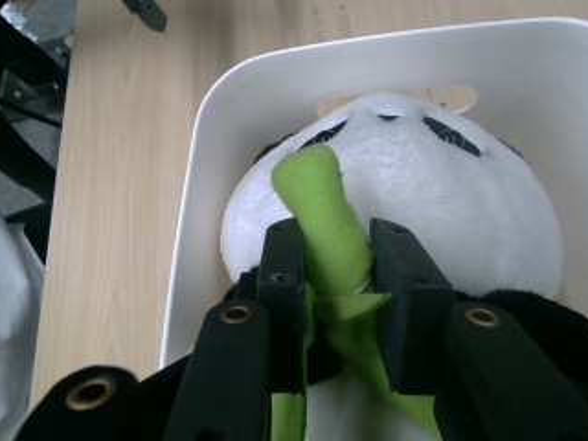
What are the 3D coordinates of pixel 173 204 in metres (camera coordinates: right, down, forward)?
(-0.103, -0.013, 0.340)

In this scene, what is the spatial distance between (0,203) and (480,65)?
1437mm

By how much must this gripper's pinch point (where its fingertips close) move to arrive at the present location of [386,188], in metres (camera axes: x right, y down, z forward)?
(0.020, -0.017, 0.013)

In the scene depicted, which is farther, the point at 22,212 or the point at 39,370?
the point at 22,212

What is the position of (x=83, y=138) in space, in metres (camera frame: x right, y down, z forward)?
(-0.202, -0.079, 0.382)

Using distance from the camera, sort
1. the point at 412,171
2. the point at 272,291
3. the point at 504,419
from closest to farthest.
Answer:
the point at 504,419 → the point at 272,291 → the point at 412,171

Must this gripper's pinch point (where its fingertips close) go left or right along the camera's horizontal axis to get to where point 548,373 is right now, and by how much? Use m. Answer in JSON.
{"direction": "right", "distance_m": 0.027}

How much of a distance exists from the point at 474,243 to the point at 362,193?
0.037 m

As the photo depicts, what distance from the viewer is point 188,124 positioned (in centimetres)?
36.4

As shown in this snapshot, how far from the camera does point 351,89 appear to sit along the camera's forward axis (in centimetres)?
20.9

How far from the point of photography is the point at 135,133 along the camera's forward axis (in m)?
0.372

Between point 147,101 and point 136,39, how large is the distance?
0.268 feet

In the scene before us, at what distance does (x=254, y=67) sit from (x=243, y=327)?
0.151 meters

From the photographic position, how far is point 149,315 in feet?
1.028

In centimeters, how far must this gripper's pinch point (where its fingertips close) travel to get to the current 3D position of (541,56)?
14.5

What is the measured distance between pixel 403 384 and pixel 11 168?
0.648 m

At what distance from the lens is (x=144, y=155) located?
36.2 cm

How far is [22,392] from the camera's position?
39.9cm

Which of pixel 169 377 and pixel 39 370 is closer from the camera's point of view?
pixel 169 377

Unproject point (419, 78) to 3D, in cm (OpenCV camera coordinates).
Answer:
(6.4, -7.2, 20.2)

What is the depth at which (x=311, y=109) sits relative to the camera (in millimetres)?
222

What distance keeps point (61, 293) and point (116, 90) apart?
19.9 centimetres

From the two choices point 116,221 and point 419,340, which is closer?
point 419,340

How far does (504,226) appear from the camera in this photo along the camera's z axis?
127 millimetres

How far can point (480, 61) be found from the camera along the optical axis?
188 mm

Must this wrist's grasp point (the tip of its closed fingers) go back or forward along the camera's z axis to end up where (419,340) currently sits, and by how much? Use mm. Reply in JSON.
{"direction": "back", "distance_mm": 36}

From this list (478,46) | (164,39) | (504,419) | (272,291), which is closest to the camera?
(504,419)
